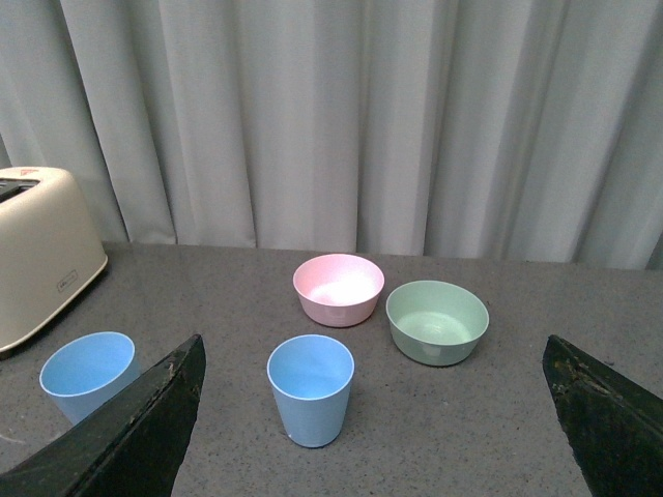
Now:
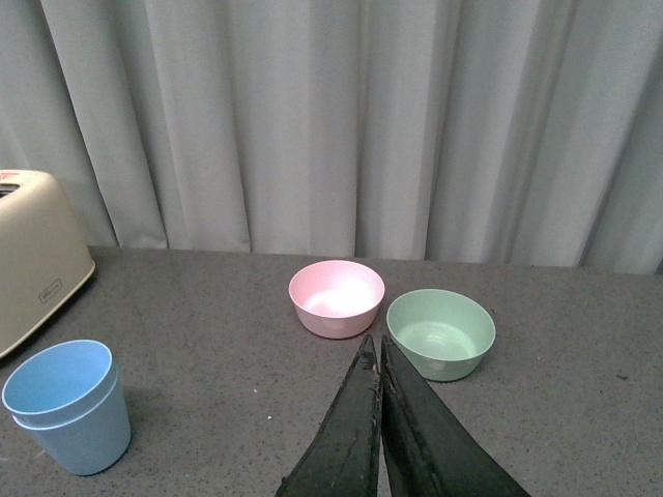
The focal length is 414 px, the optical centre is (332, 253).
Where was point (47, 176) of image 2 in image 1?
[64, 173]
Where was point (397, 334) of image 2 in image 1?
[396, 323]
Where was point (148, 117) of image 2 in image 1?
[160, 117]
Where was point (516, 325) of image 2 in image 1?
[510, 316]
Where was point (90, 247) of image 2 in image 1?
[103, 242]
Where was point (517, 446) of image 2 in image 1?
[508, 425]
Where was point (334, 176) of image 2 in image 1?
[336, 174]
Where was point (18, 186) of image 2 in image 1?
[38, 182]
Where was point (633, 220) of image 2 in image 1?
[624, 217]
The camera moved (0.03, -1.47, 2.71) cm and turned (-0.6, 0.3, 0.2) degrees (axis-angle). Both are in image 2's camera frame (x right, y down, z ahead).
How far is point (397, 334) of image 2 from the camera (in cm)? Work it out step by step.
Same point in image 1: (396, 323)
Lens distortion: small
Corrected for the turn = (396, 323) rotated by (0.6, -0.3, -0.2) degrees = (394, 318)
Disparity in y = 318 - 334 = -16 px
Pixels from centre = 318 - 253 = 65 px
Depth = (focal length * move down - pixels from centre * move ahead) / disparity = (414 * (-1.47) - 65 * 2.71) / (-16) = (-608.58 - 176.15) / (-16) = -784.73 / (-16) = 49.0 cm
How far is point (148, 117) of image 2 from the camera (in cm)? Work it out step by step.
Same point in image 1: (160, 117)
Lens distortion: small
Corrected for the turn = (160, 117) rotated by (0.6, -0.3, -0.2) degrees = (156, 112)
Disparity in x = 156 - 148 = 8 px, too small to triangulate
Estimated depth ~ 59.1 cm
